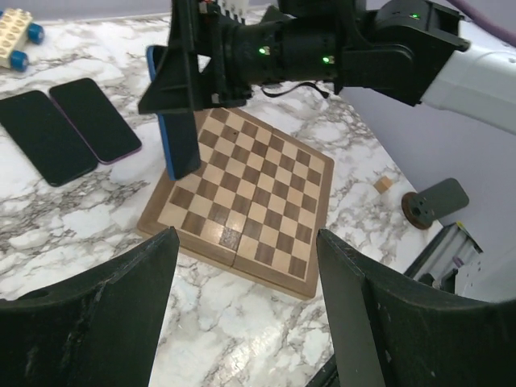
If the gripper moves 50 centimeters in the direction it points, is it still short of the wooden chessboard at 247,214, or not? no
What side-to-side motion aligns the claw with the phone at 42,132? 29.8 centimeters to the left
How far is the phone at 42,132 in front of your fingers, counting only the gripper's forward direction? about 26.9 centimeters
